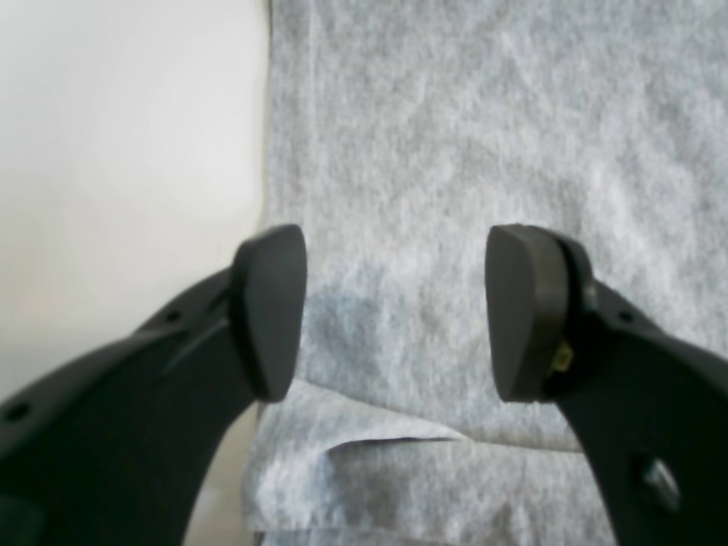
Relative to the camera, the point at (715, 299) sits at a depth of 0.140 m.
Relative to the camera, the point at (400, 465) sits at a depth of 0.165 m.
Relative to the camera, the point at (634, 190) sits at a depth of 0.153 m.
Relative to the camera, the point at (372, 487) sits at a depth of 0.166 m.
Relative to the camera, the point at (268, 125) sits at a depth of 0.201 m.
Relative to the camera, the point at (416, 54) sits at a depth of 0.184 m.
